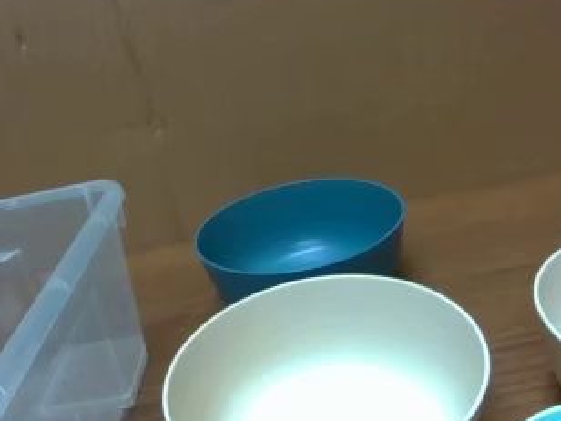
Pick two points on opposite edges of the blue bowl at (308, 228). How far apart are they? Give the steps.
Real size ≈ 16.9 cm
Edge pixels: (198, 253), (403, 218)
Size in pixels = √((403 - 198)² + (253 - 218)²) = 208 px
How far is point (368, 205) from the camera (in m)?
0.522
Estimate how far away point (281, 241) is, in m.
0.558
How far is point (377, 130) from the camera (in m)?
0.591
